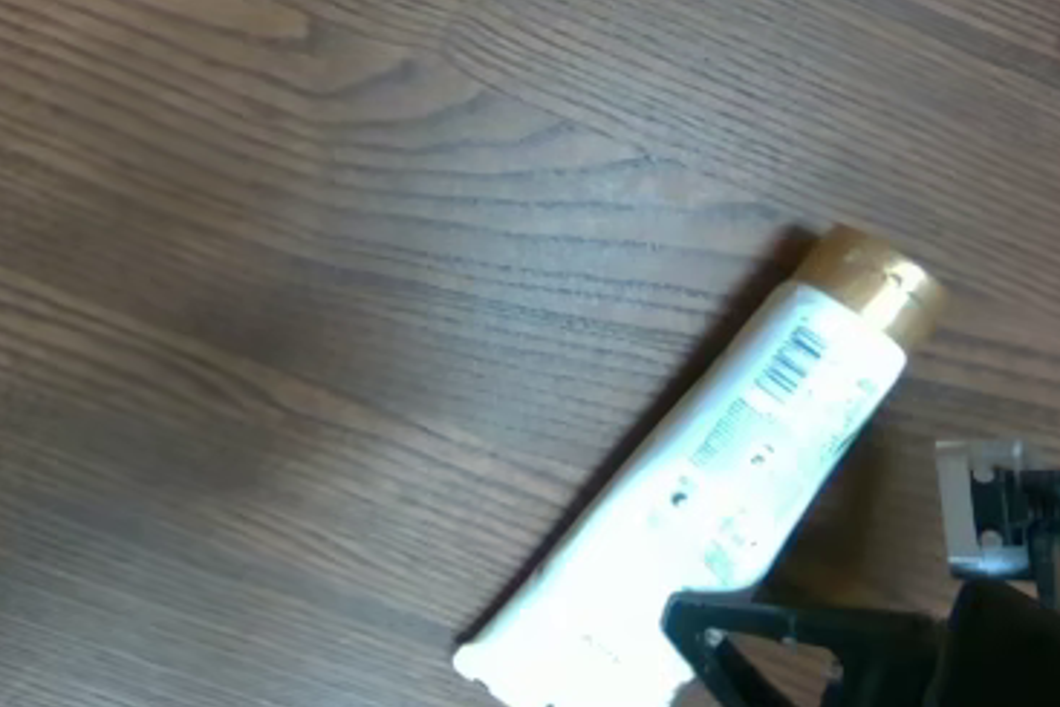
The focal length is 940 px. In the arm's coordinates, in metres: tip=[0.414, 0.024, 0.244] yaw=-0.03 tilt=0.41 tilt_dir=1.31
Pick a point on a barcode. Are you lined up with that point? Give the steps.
Barcode: at (795, 367)
Going straight down, the gripper lands at: (359, 355)
Gap right in the picture: about 0.149 m
Gap up in the picture: about -0.001 m
Picture right, in the arm's axes = (cos(yaw), sin(yaw)) = (cos(-0.03), sin(-0.03)) = (1.000, -0.030)
Picture up, in the arm's axes = (-sin(yaw), cos(yaw)) = (0.030, 1.000)
Move = gap right * picture right + gap up * picture up = 0.149 * (1.000, -0.030) + (-0.001) * (0.030, 1.000) = (0.149, -0.005) m
Goal = tip + move = (0.414, 0.024) + (0.149, -0.005) = (0.563, 0.019) m
Distance to move = sqrt(0.149^2 + (-0.005)^2) = 0.149 m
Lined up (within 0.02 m)? 0.149 >= 0.02, so no
